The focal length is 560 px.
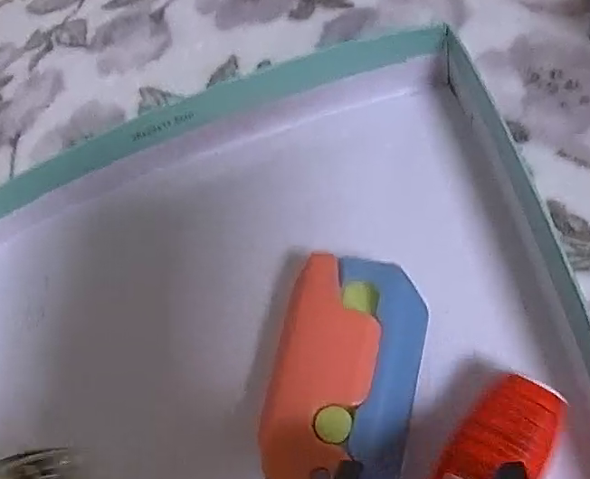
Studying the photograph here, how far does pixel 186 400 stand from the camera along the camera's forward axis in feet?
0.58

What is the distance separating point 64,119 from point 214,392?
6.77 inches

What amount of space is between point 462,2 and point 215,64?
116mm

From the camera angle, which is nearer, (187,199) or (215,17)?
(187,199)

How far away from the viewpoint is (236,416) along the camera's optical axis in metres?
0.17

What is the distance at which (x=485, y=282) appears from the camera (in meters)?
0.17

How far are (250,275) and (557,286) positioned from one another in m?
0.10

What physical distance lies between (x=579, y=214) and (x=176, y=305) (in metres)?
0.14

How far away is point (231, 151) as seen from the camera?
0.723ft

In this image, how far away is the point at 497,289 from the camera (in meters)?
0.17

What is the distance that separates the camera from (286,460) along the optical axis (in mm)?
139

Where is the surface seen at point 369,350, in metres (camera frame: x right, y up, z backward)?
(0.020, -0.030, -0.147)

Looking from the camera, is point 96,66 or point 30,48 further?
point 30,48

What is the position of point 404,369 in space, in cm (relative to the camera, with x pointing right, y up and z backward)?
(2.9, -3.5, -14.6)

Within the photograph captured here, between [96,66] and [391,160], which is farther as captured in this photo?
[96,66]

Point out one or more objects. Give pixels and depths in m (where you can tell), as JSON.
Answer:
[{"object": "red-capped bottle", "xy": [489, 473]}, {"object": "shallow teal-rimmed white tray", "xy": [489, 120], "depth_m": 0.173}, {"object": "orange-and-blue toy", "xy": [339, 364], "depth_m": 0.147}]

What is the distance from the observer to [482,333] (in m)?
0.16

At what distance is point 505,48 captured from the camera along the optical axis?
0.22 meters
